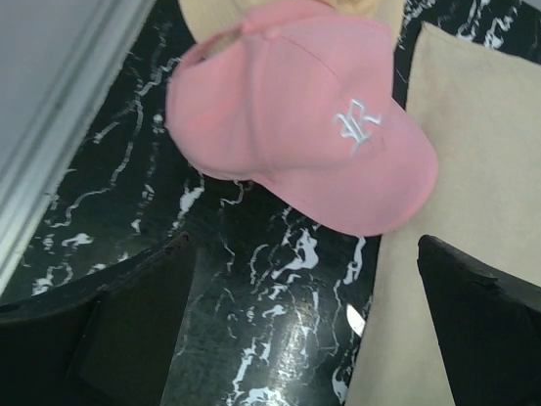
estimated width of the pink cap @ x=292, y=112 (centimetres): 17
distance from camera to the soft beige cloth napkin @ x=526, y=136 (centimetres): 47
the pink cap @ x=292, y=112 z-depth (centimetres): 29
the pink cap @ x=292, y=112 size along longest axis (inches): 11
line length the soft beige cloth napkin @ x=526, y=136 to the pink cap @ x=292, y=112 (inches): 13
